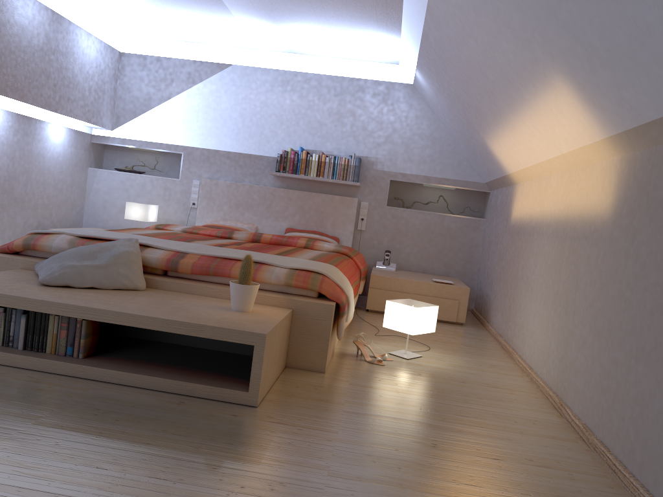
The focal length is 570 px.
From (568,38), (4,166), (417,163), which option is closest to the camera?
(568,38)

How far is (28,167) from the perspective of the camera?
16.9 ft

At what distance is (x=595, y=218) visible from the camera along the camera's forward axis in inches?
108

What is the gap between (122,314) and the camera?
7.78 feet

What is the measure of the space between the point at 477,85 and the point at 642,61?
1941mm

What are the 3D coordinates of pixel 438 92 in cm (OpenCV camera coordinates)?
(93, -136, 502)

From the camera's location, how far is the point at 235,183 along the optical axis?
5927mm

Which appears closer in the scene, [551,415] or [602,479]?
[602,479]

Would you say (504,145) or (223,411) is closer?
(223,411)

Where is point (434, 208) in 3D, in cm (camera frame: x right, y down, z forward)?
(110, -43, 614)

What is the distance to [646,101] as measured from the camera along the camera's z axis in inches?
80.7

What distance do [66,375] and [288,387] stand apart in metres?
0.95

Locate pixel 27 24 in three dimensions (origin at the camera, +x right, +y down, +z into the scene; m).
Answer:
(-2.41, -1.78, 4.56)

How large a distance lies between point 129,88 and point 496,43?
4364 millimetres

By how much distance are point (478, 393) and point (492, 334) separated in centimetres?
174

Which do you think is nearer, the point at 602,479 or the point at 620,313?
the point at 602,479

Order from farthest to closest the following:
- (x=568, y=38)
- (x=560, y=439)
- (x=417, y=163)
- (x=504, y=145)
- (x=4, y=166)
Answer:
(x=417, y=163) → (x=4, y=166) → (x=504, y=145) → (x=560, y=439) → (x=568, y=38)

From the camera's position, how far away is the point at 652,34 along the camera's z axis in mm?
1772

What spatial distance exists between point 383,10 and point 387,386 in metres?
2.89

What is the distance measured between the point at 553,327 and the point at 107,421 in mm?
2305

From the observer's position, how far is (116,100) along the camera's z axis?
6114mm

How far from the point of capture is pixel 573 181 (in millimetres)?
3151

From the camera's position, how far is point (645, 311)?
2094 mm
